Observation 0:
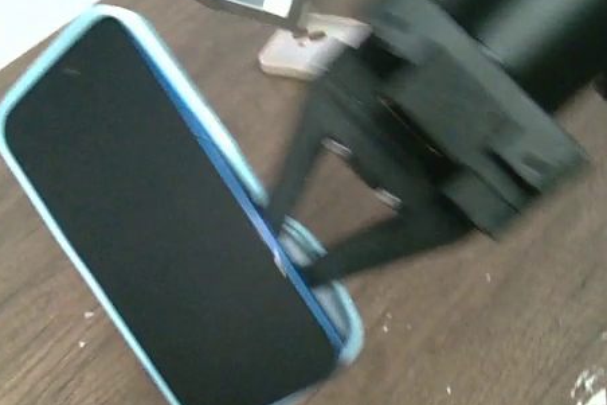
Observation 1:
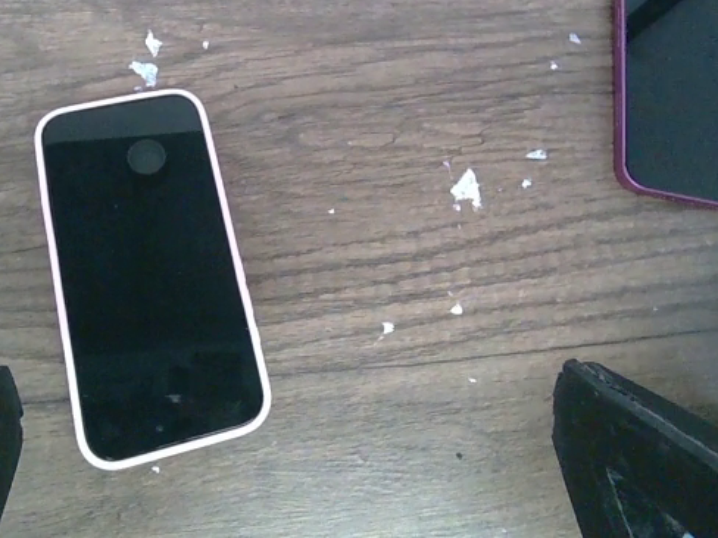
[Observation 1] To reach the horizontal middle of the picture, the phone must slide right.
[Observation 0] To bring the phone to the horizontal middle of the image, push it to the right.
